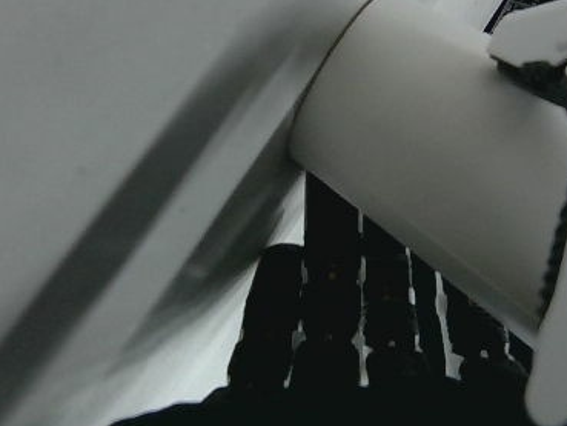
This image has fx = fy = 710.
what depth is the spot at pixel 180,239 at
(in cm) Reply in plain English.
The z-distance from the camera to the spot at pixel 180,239 is 15.1cm.
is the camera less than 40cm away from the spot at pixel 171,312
Yes
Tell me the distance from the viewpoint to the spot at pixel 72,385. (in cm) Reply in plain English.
Along the camera's viewing axis, the spot at pixel 72,385 is 14.4cm out.
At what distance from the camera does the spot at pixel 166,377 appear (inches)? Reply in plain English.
Looking through the camera, the spot at pixel 166,377 is about 8.6in away.
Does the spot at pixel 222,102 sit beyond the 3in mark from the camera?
Yes
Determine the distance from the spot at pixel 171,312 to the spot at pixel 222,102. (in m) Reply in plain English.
The estimated distance from the spot at pixel 222,102 to the spot at pixel 171,312 is 0.072m.
